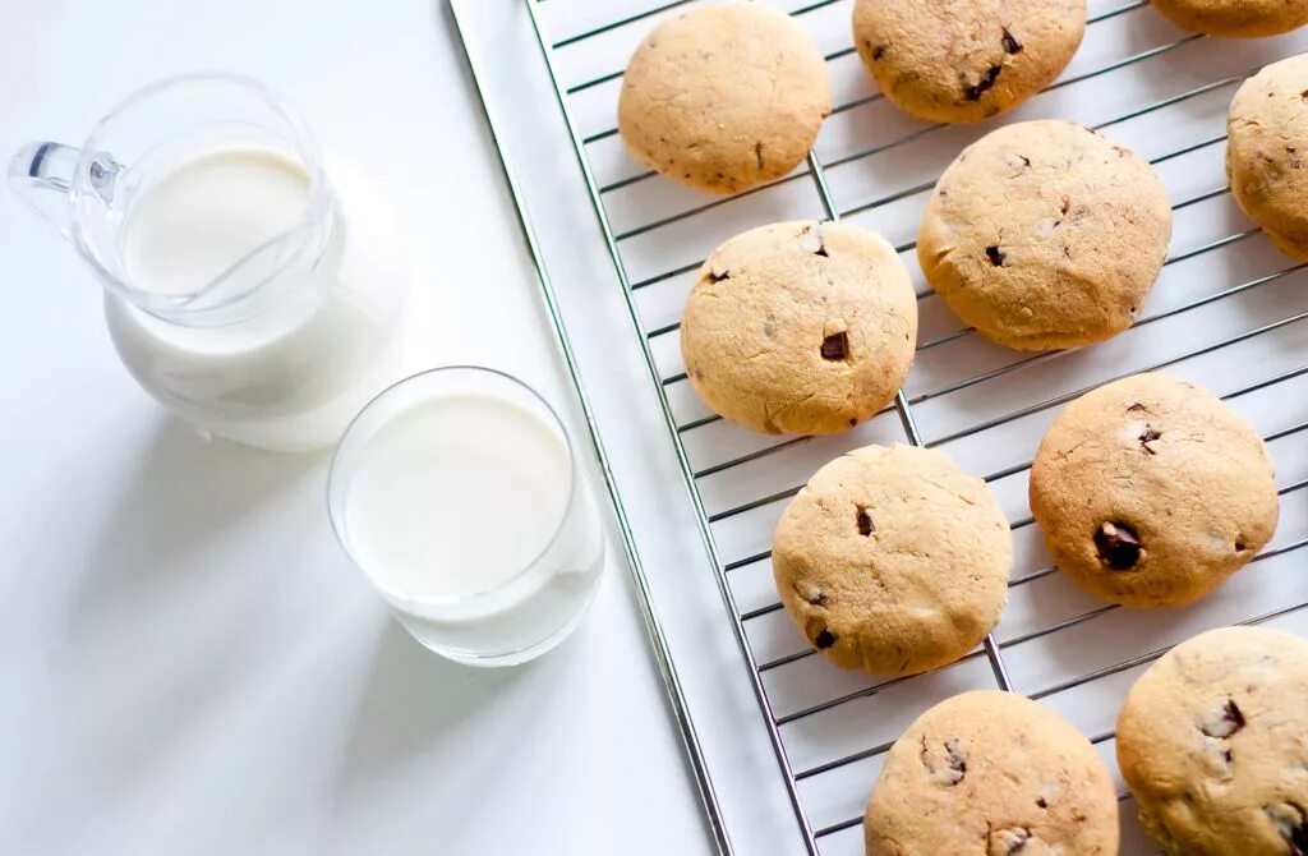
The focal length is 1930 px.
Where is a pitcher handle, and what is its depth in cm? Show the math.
Location: (46, 182)
Edge pixels: (36, 143), (65, 239)
Apparent size = √((65 - 36)² + (239 - 143)²) = 100 px
Actual size ≈ 2.8 cm
Distance from the camera = focal length × actual size / apparent size = 1930 × 2.8 / 100 = 54.0 cm
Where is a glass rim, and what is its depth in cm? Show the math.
Location: (300, 225)
Edge pixels: (91, 265), (305, 120)
Apparent size = √((305 - 91)² + (265 - 120)²) = 258 px
Actual size ≈ 6.9 cm
Distance from the camera = focal length × actual size / apparent size = 1930 × 6.9 / 258 = 51.6 cm
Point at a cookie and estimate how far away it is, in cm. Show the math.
Location: (1045, 235)
Edge pixels: (917, 249), (1170, 222)
Apparent size = √((1170 - 917)² + (249 - 222)²) = 254 px
Actual size ≈ 7.6 cm
Distance from the camera = focal length × actual size / apparent size = 1930 × 7.6 / 254 = 57.7 cm
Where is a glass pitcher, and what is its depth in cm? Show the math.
Location: (229, 258)
Edge pixels: (104, 120), (363, 404)
Apparent size = √((363 - 104)² + (404 - 120)²) = 384 px
Actual size ≈ 10.6 cm
Distance from the camera = focal length × actual size / apparent size = 1930 × 10.6 / 384 = 53.3 cm
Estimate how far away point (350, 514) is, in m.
0.539
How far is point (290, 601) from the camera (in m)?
0.594
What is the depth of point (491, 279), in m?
0.614
